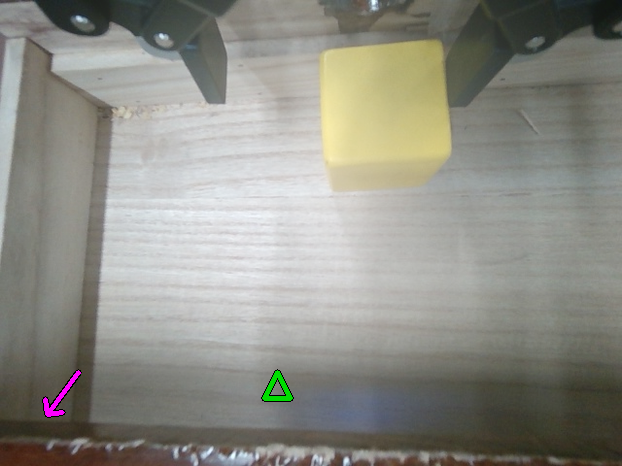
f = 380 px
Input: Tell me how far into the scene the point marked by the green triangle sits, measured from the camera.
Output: ~18.7 centimeters.
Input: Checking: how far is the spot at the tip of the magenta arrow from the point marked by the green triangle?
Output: ~11.1 centimeters.
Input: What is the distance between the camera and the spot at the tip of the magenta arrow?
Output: ~18.0 centimeters.
